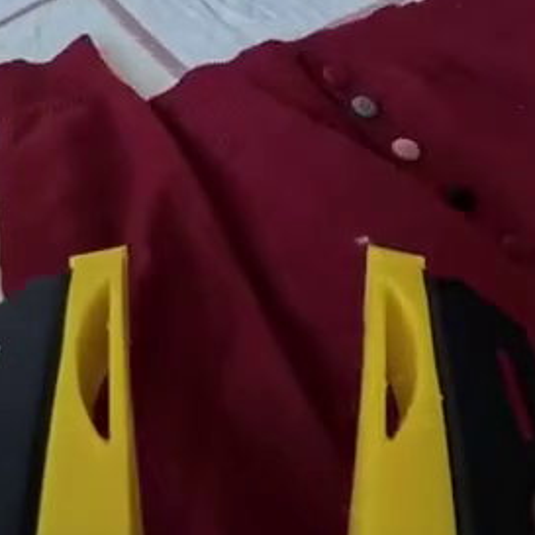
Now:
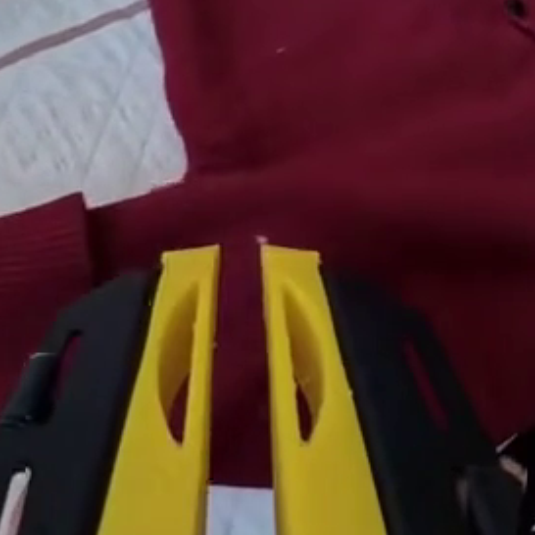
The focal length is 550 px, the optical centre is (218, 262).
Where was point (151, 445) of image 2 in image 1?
moved
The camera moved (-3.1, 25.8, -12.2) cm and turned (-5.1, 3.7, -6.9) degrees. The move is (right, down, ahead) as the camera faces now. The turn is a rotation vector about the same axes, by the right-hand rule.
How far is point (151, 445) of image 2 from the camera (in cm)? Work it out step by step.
In image 1: it moved, so can't triangulate
Depth by eye ≈ 7.8 cm
